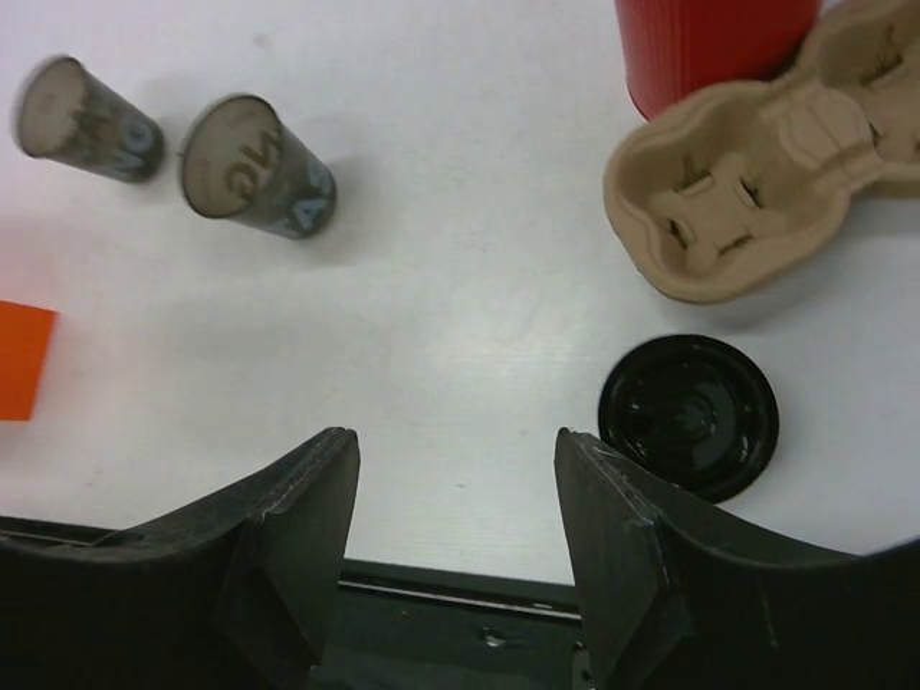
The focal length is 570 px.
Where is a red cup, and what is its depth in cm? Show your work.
Position in the image: (684, 46)
Edge pixels: (624, 58), (789, 58)
Apparent size = 789 − 624 = 165 px
True size ≈ 8.5 cm
Depth = focal length × true size ÷ apparent size = 570 × 8.5 ÷ 165 = 29.4 cm
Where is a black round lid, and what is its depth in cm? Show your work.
Position in the image: (687, 410)
Edge pixels: (613, 371), (772, 450)
Apparent size = √((772 − 613)² + (450 − 371)²) = 178 px
True size ≈ 8.9 cm
Depth = focal length × true size ÷ apparent size = 570 × 8.9 ÷ 178 = 28.5 cm
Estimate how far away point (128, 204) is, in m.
0.540
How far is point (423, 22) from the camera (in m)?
0.445
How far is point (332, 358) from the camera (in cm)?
43.3
